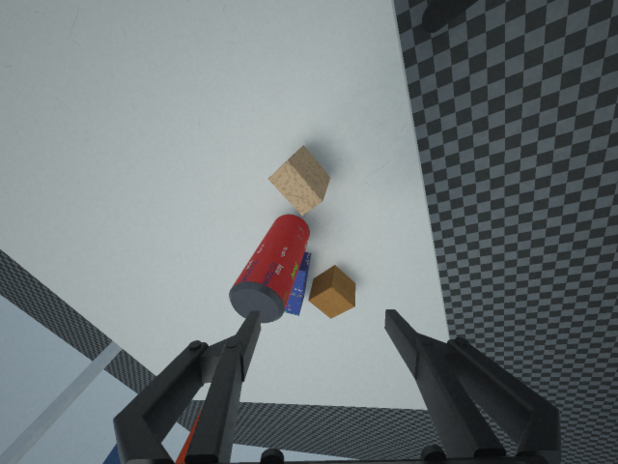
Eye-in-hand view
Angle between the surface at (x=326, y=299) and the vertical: 90°
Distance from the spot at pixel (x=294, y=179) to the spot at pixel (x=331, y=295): 17.0 cm
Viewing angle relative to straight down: 34°
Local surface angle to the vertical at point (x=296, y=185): 90°
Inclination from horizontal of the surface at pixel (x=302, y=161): 90°
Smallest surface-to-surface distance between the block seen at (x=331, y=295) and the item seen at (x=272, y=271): 5.5 cm
